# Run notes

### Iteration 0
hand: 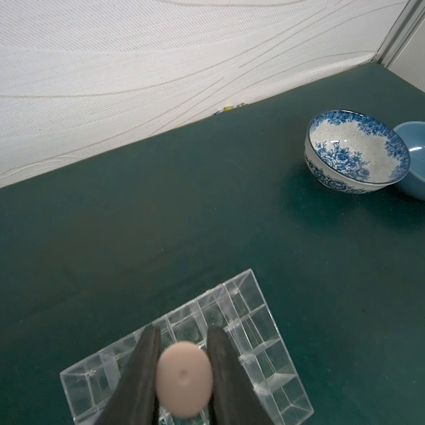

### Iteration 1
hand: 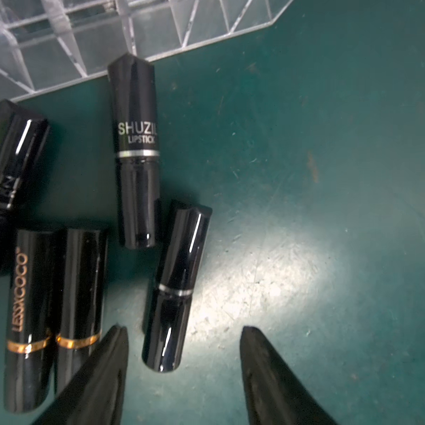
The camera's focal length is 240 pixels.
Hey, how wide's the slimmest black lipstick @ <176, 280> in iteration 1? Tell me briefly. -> Edge to edge, the slimmest black lipstick @ <176, 280> in iteration 1 spans 0.7 inches.
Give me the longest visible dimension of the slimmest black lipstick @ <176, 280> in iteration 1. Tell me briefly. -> The estimated length of the slimmest black lipstick @ <176, 280> in iteration 1 is 3.0 inches.
